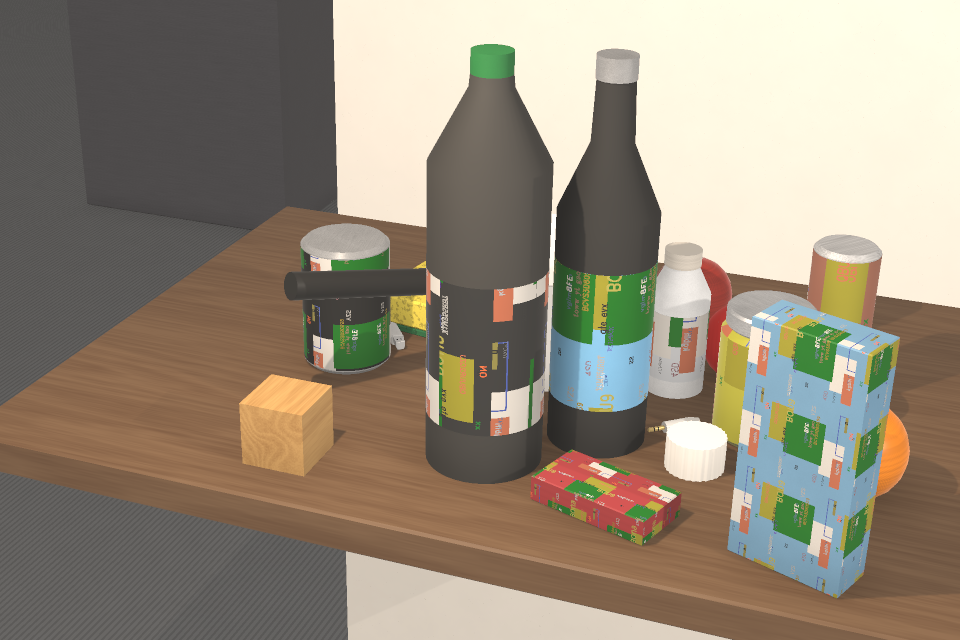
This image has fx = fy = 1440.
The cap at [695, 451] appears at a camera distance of 105.3 cm.
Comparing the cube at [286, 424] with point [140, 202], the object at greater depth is point [140, 202].
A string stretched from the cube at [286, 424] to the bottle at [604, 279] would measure 25.3 cm.
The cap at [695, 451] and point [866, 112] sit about 57.0 cm from each other.
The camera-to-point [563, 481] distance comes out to 102.1 cm.
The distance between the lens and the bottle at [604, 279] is 103.0 cm.
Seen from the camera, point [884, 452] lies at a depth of 100.5 cm.
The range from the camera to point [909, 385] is 121.2 cm.
